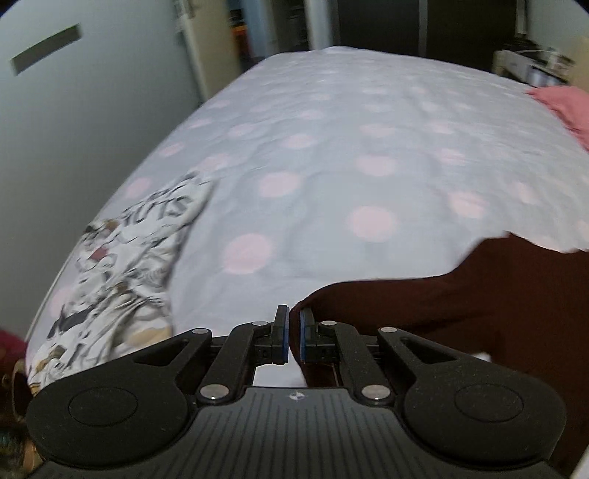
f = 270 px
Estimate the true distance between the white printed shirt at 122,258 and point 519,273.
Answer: 58.5 cm
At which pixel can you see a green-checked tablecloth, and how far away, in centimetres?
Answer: Not visible
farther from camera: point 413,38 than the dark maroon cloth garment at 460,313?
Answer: Yes
